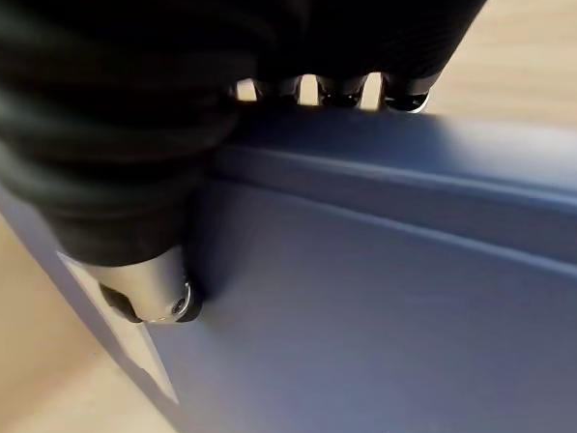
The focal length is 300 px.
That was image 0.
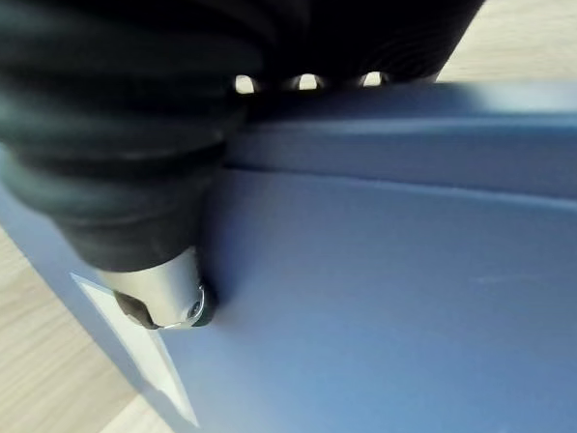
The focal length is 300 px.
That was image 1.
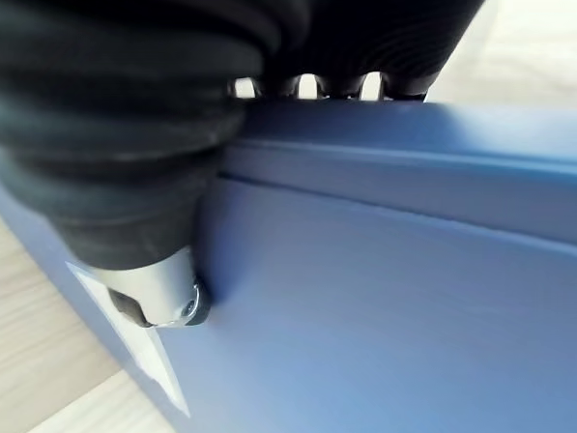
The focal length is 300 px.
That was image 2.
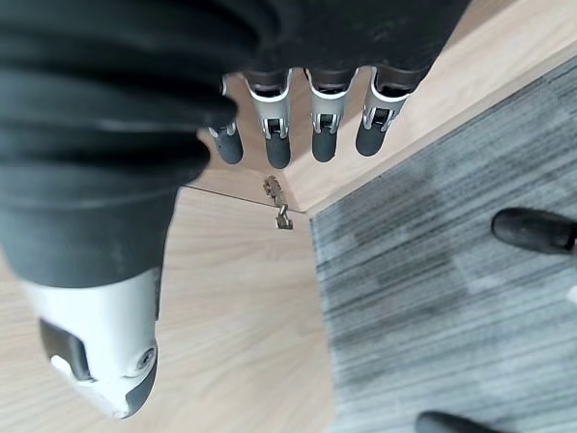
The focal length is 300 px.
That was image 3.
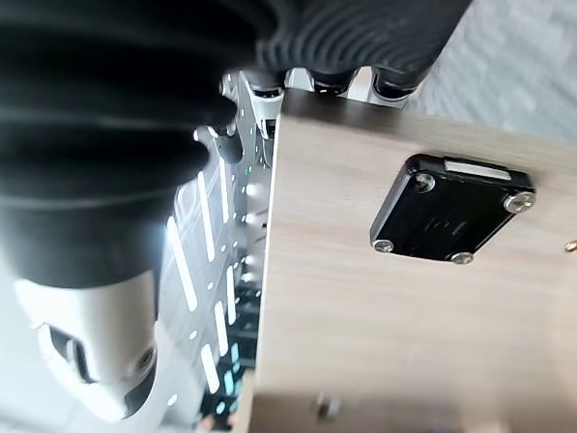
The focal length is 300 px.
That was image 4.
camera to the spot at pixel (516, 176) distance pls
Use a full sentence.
The camera sees the spot at pixel (516, 176) at a depth of 109 mm.

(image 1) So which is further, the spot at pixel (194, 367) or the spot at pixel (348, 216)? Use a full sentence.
Of the spot at pixel (194, 367) and the spot at pixel (348, 216), the one sitting further away is the spot at pixel (194, 367).

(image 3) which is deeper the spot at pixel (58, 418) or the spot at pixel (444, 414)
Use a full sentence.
As for the spot at pixel (58, 418) and the spot at pixel (444, 414), the farther away is the spot at pixel (444, 414).

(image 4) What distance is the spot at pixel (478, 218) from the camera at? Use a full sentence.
The estimated depth of the spot at pixel (478, 218) from the camera is 116 mm.

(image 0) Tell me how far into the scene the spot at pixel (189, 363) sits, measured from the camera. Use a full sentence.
By my estimate, the spot at pixel (189, 363) is 141 mm from the camera.

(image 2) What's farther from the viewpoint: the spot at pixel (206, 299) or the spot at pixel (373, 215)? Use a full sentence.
Depth comparison of the spot at pixel (206, 299) and the spot at pixel (373, 215): the farther is the spot at pixel (206, 299).

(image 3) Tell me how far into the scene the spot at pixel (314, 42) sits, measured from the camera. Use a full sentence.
Relative to the camera, the spot at pixel (314, 42) sits at a depth of 69 mm.

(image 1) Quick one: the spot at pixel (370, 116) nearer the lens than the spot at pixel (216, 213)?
yes

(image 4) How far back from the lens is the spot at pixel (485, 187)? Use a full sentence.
From where the picture was taken, the spot at pixel (485, 187) is about 108 mm away.

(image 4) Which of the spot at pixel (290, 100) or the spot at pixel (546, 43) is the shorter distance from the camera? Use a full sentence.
When the spot at pixel (290, 100) and the spot at pixel (546, 43) are compared by distance to the camera, the closer is the spot at pixel (290, 100).

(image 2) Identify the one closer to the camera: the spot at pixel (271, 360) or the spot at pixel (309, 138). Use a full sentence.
The nearer to the camera, of the spot at pixel (271, 360) and the spot at pixel (309, 138), is the spot at pixel (309, 138).

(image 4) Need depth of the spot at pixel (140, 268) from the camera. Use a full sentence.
The camera sees the spot at pixel (140, 268) at a depth of 79 mm.

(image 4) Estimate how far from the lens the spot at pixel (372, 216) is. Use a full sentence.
The spot at pixel (372, 216) lies at roughly 132 mm from the camera.

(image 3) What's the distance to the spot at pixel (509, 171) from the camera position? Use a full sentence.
The camera is separated from the spot at pixel (509, 171) by 558 mm.

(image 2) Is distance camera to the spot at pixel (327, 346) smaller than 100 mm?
yes

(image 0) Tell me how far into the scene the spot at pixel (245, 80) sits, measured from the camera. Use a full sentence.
The estimated depth of the spot at pixel (245, 80) from the camera is 68 mm.

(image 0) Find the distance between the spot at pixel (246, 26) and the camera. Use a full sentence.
The camera is separated from the spot at pixel (246, 26) by 50 mm.

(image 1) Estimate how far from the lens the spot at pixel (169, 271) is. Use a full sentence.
From where the picture was taken, the spot at pixel (169, 271) is about 81 mm away.

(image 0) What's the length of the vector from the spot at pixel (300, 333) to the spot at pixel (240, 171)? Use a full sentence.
The real-world distance between the spot at pixel (300, 333) and the spot at pixel (240, 171) is approximately 50 mm.

